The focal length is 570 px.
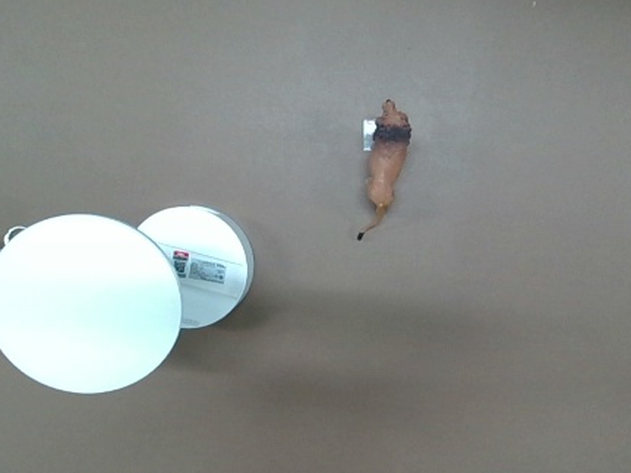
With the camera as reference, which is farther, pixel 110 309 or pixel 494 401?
pixel 494 401

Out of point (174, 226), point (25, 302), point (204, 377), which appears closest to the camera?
point (25, 302)

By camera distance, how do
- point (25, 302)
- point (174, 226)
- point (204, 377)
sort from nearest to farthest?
point (25, 302), point (174, 226), point (204, 377)

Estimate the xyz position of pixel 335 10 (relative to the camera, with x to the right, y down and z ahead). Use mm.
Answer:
(21, -213, 554)

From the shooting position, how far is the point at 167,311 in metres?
0.370

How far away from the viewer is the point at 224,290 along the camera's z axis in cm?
55.7

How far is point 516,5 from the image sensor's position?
1.783 ft

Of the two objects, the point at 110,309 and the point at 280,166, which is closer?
the point at 110,309

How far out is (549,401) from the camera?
1.873 ft

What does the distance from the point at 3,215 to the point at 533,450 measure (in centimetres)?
59.8

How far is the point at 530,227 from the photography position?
0.559m

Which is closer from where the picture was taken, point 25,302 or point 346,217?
point 25,302

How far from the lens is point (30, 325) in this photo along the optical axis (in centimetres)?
36.4

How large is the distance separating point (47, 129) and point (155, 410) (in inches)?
11.90

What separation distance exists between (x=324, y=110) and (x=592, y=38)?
267mm

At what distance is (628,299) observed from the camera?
1.832ft

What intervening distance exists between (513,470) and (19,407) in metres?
0.529

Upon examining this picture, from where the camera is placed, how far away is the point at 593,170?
55.1 centimetres

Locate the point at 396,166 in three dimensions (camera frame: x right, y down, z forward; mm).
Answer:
(73, -63, 515)

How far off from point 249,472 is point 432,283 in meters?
0.280

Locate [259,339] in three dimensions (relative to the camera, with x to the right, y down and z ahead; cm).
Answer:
(-5.7, 10.6, 58.4)

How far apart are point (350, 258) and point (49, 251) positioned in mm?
291

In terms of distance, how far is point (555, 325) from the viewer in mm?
565
